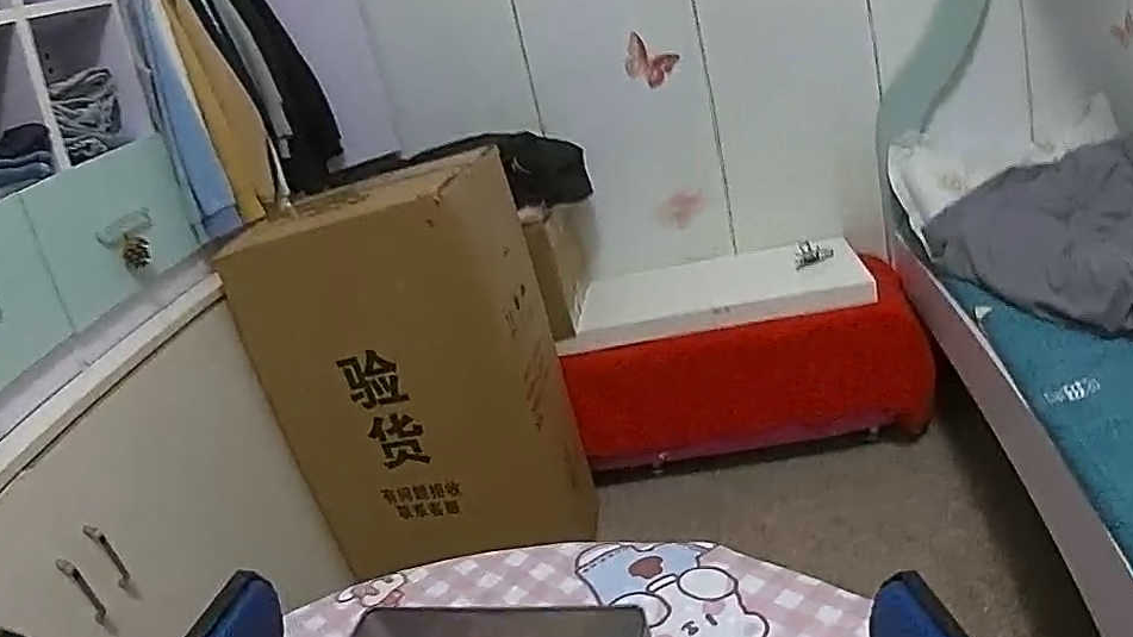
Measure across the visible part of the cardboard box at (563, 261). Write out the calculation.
Real size ≈ 25.0 cm
Opposite edges: (553, 208), (576, 324)
Size in the image = sqrt((576 - 553)^2 + (324 - 208)^2) = 118 px
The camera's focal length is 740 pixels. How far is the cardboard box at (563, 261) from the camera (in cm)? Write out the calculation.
Depth = focal length * real size / size in the image = 740 * 25.0 / 118 = 156.8 cm
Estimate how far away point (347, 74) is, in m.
1.536
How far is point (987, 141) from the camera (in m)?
1.490
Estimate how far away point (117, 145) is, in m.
1.089
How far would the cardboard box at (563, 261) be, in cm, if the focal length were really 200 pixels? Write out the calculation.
Depth = focal length * real size / size in the image = 200 * 25.0 / 118 = 42.4 cm
